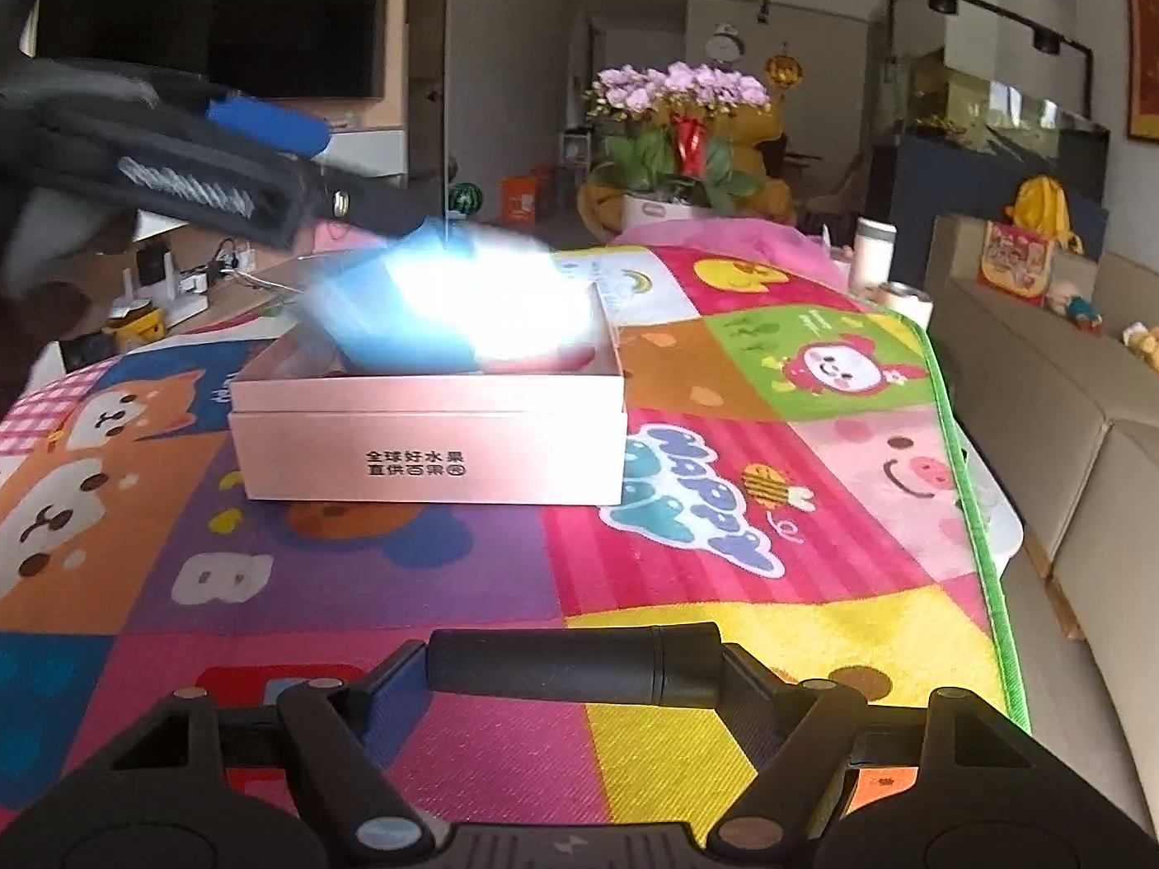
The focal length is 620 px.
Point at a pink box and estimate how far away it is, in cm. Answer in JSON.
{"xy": [316, 433], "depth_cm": 28.0}
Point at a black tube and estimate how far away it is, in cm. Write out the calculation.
Position in the image: (659, 664)
Edges: (574, 630), (574, 702)
Size in the image = 702 − 630 = 72 px
True size ≈ 1.6 cm
Depth = focal length × true size / size in the image = 620 × 1.6 / 72 = 13.8 cm
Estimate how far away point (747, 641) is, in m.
0.237
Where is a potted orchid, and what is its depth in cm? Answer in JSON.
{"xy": [664, 150], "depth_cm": 117.7}
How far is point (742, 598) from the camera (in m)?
0.261
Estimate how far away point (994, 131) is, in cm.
166.3
